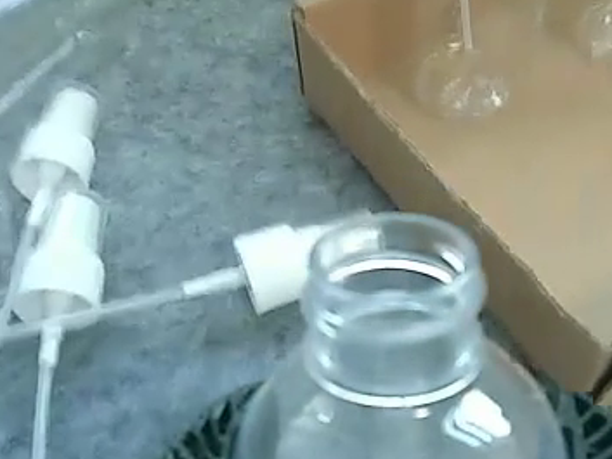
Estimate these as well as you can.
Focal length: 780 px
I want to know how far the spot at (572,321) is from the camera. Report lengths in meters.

Around 0.18m.

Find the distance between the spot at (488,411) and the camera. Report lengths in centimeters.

That's 10cm.

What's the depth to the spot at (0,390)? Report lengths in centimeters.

Roughly 23cm from the viewpoint.

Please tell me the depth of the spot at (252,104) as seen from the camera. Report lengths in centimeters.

29cm.

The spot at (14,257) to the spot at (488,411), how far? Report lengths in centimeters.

I get 19cm.

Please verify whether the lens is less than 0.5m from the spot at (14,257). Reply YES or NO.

YES

